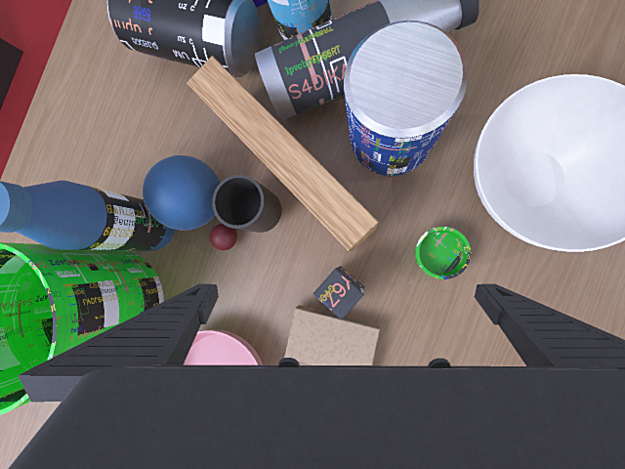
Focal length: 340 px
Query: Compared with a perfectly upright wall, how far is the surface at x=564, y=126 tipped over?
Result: 45°
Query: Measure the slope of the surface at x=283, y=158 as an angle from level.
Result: 0°
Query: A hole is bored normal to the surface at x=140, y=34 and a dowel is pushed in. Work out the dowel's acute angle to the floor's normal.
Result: 57°
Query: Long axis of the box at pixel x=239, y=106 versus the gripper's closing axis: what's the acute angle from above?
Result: 46°
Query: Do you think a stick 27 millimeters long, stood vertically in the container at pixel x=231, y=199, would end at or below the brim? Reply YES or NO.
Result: YES
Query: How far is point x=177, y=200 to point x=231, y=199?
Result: 48 millimeters
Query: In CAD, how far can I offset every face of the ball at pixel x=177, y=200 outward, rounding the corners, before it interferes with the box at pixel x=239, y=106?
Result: 38 millimeters
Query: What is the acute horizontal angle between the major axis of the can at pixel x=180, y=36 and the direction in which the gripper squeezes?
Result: 18°
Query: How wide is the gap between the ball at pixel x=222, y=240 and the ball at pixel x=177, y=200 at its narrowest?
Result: 7 millimeters
